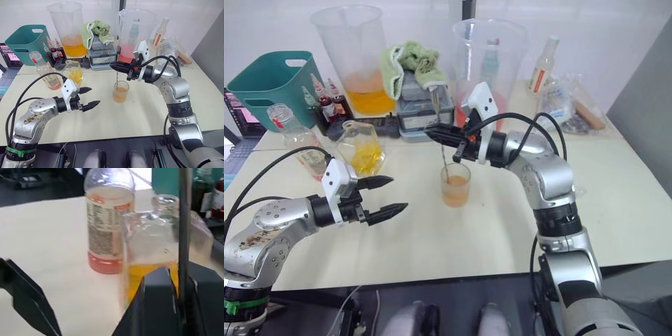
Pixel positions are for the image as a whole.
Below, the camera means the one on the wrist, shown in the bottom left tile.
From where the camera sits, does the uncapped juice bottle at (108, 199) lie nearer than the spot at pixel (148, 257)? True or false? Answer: False
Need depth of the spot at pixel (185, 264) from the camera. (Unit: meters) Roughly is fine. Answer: 0.07 meters
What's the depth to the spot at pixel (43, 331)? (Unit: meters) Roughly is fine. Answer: 0.25 meters
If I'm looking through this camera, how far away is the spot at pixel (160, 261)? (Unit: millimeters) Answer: 315 millimeters
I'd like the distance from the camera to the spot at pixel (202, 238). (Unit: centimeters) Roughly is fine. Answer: 30 centimeters
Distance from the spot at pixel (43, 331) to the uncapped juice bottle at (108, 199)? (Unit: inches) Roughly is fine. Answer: 7 inches
